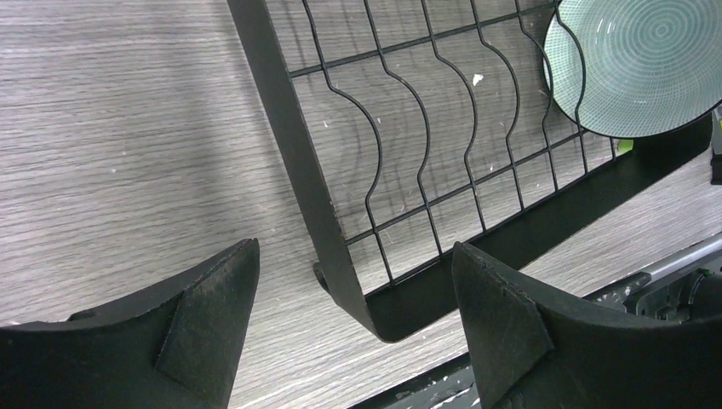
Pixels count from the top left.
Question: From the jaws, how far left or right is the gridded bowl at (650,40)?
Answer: Right by 0.194 m

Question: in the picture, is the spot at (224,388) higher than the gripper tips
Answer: No

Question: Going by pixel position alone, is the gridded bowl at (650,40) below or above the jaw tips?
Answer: Above

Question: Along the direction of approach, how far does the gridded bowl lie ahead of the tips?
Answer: 0.156 m

